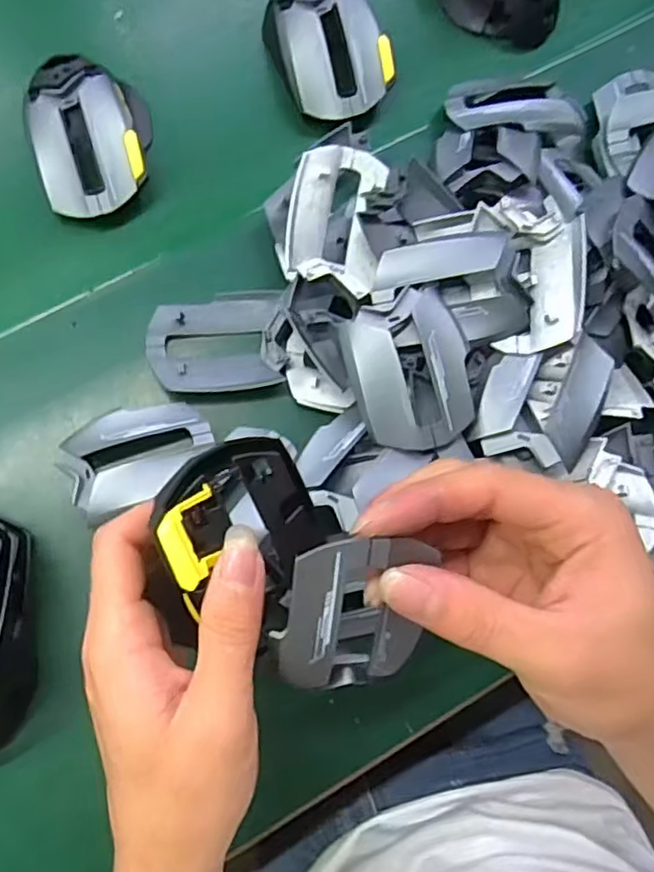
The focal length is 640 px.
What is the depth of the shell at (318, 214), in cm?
34.2
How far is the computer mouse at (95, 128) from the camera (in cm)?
39.5
